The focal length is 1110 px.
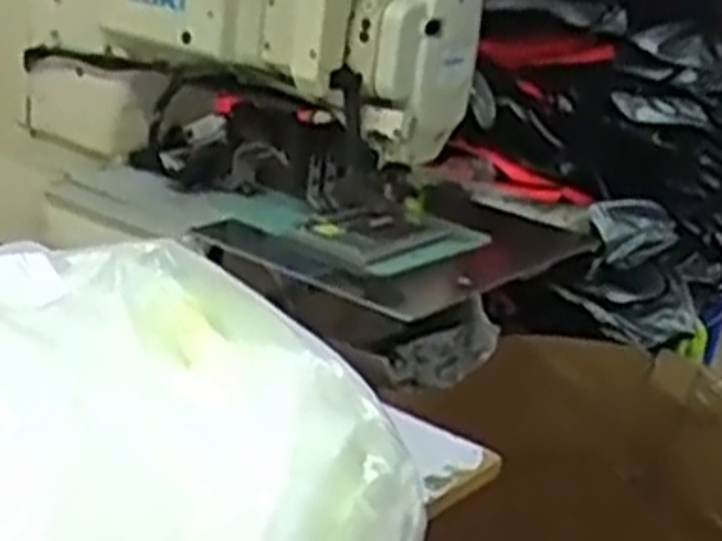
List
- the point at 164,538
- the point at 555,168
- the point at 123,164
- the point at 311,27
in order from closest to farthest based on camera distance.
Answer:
the point at 164,538, the point at 311,27, the point at 123,164, the point at 555,168

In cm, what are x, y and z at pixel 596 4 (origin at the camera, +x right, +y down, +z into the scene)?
(33.5, -38.0, 163.6)

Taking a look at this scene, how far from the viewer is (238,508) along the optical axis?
0.508m

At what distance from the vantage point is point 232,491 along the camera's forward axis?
1.675 feet

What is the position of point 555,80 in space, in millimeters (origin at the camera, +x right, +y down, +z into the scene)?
(295, -290, 1737)

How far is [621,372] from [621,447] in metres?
0.128

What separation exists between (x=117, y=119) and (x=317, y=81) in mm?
306

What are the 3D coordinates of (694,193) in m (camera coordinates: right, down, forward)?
(0.489, -0.113, 1.683)

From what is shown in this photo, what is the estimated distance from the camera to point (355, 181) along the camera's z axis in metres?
1.127

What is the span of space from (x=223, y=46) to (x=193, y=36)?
3.1 centimetres

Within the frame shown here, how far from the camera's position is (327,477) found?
21.41 inches

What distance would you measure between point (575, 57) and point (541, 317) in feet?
1.285

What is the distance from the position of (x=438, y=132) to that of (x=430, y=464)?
33.6 centimetres

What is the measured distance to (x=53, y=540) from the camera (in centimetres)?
46.3

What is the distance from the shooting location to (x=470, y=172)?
5.602 ft

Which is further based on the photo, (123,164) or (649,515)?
(649,515)

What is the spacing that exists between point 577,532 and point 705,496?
21.8 cm

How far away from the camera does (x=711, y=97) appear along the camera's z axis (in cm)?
163.7

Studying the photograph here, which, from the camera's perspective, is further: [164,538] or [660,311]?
[660,311]

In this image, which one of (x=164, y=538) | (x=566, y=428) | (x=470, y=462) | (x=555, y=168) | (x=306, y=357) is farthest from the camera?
(x=555, y=168)

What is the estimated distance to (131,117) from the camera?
3.888 feet

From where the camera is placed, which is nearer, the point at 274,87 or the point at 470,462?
the point at 470,462

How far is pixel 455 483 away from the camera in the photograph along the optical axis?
32.44 inches
